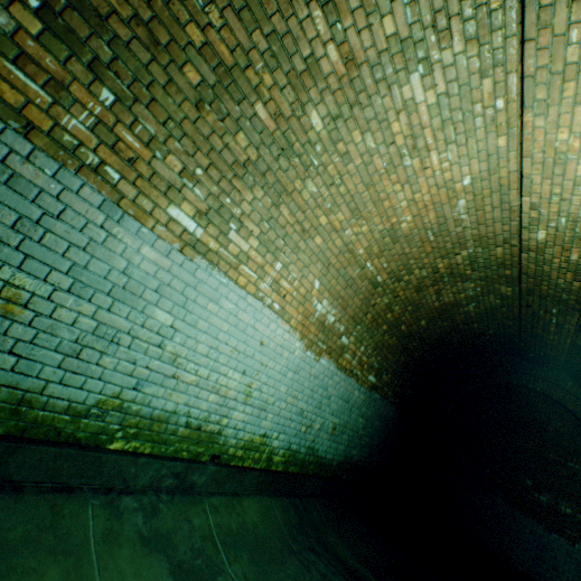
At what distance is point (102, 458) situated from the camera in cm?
275

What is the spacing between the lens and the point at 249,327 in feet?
12.4

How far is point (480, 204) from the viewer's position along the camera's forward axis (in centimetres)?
442

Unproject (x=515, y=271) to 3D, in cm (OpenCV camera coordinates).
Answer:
(354, -31, 563)

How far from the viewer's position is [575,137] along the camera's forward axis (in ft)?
10.1

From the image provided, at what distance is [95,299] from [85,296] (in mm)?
72

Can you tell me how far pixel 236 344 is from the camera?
371 cm

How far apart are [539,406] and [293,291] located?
7.92 metres

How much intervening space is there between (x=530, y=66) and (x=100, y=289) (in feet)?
12.1

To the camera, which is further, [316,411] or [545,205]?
[316,411]

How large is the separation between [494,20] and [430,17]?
48cm

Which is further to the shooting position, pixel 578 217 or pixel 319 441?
pixel 319 441

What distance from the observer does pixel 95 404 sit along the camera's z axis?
2711 mm

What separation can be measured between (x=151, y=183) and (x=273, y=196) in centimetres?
122

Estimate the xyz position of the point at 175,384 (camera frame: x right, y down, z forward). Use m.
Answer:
(-1.02, 0.82, 3.24)

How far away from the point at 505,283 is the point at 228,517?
5.39 meters

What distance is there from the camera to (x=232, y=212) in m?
3.17

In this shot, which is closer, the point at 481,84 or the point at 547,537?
the point at 481,84

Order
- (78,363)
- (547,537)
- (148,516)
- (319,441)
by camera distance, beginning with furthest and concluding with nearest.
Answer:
(547,537), (319,441), (148,516), (78,363)

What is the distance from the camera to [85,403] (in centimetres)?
265

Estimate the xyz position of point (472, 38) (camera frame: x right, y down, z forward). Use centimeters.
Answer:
(146, -202, 273)

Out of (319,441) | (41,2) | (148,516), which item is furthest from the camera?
(319,441)

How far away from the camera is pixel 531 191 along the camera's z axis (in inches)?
153
